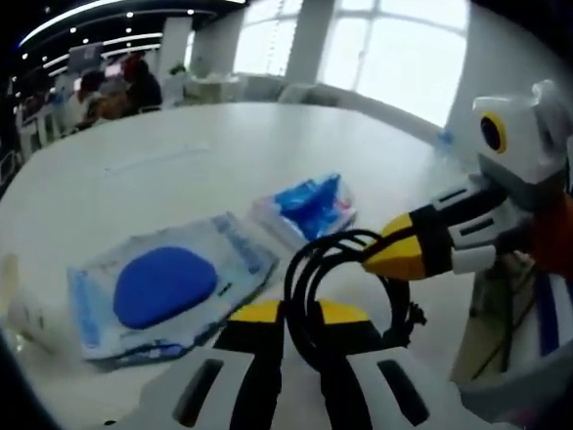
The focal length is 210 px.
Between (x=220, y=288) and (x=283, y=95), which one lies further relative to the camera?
(x=283, y=95)

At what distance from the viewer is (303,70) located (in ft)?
7.830

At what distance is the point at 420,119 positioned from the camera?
63.98 inches

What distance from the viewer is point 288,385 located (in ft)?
0.391

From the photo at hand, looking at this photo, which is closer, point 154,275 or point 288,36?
point 154,275

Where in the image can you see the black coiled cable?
(343,286)

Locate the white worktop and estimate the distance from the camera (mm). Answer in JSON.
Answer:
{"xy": [221, 140], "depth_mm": 485}

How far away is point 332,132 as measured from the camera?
2.409 ft

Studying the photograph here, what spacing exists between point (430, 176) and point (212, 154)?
2.227 ft

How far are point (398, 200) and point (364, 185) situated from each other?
0.080 meters

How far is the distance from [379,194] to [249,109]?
74.8 cm

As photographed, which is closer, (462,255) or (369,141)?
(462,255)

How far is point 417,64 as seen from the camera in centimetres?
139.4

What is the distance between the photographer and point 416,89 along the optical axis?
60.45 inches

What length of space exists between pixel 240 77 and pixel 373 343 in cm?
361.8

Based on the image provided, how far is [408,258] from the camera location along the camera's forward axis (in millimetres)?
112

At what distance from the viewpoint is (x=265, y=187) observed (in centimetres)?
33.6

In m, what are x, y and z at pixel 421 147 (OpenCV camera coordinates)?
(0.835, -0.423, 1.038)

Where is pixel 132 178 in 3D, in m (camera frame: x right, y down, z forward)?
(-0.281, -0.065, 0.296)

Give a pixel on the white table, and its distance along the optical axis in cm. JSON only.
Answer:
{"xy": [172, 159], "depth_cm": 36.7}

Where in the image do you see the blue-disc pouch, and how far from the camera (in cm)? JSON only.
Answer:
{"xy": [167, 286], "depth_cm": 15.9}
